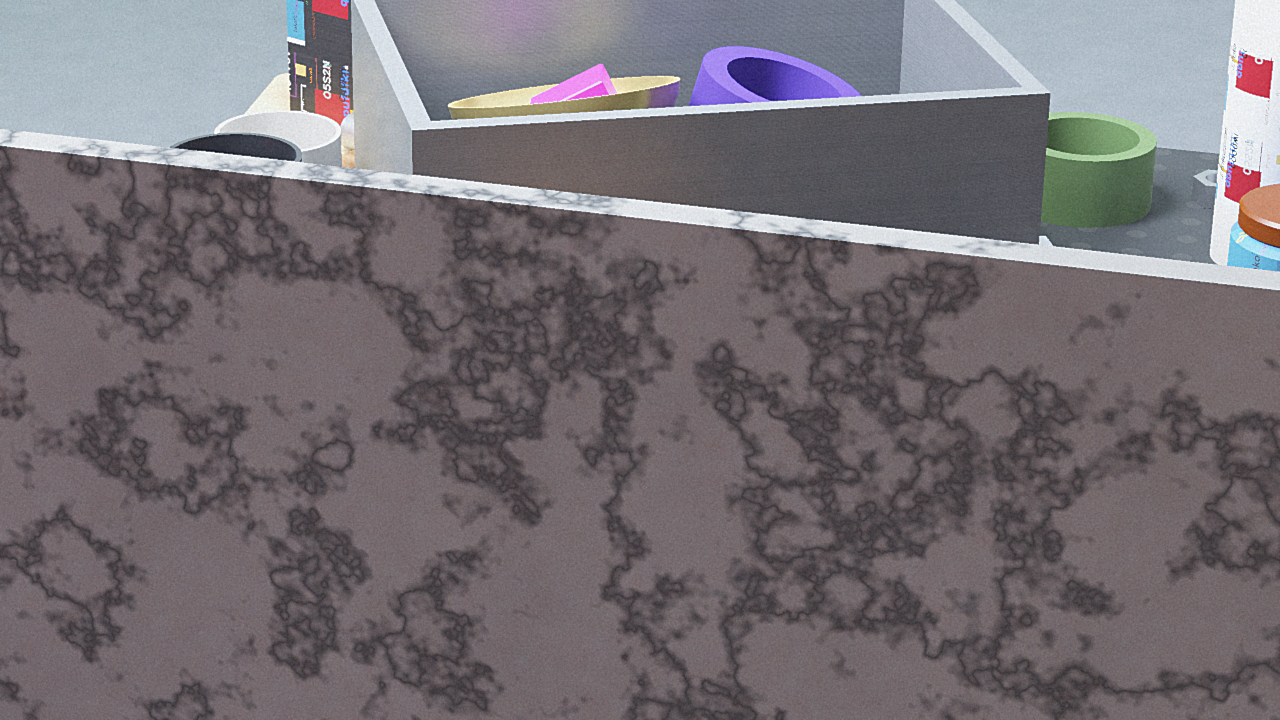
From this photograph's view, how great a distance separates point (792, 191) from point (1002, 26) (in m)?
3.025

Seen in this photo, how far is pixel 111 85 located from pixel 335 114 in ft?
7.483

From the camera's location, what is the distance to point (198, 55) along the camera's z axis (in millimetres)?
4538

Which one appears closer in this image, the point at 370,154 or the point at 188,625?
the point at 188,625

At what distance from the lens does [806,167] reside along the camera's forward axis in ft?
5.820

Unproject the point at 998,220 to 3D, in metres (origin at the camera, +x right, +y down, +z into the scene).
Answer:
(0.215, -0.083, 1.816)

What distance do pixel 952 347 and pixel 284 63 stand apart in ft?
10.937

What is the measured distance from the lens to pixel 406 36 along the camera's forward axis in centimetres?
194.8

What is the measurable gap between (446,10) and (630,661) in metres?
0.687

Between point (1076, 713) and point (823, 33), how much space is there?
0.781 m

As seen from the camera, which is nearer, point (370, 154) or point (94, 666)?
point (94, 666)

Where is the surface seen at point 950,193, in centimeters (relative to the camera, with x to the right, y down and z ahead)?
(18.4, -9.9, 180.1)

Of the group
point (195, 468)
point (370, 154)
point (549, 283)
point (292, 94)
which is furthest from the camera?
point (292, 94)

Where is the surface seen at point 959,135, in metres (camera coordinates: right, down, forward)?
(0.188, -0.132, 1.787)

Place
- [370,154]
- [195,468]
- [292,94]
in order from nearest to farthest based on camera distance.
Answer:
[195,468], [370,154], [292,94]

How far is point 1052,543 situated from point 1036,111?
546 mm

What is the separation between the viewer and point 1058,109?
172.61 inches

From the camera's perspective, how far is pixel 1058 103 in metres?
4.408

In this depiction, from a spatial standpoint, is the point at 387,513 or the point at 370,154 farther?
the point at 370,154

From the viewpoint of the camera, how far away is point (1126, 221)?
206.4 cm

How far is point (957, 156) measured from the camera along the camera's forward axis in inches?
70.57

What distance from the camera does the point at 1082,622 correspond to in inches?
51.52

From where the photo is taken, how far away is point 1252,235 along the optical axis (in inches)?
70.08
